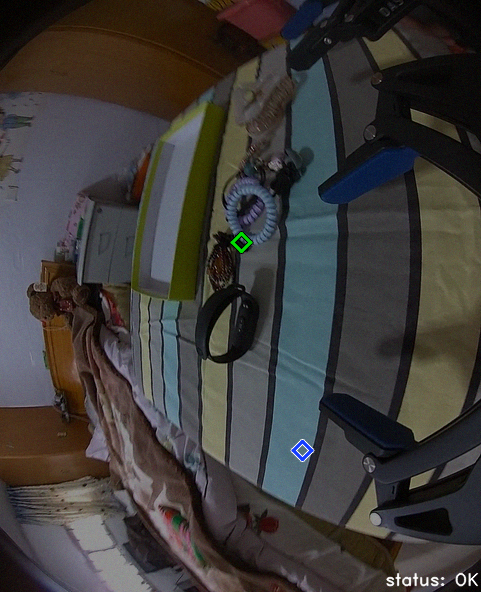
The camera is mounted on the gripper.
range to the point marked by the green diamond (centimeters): 20.0
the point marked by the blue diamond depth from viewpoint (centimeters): 15.8
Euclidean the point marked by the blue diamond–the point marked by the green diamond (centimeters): 19.0
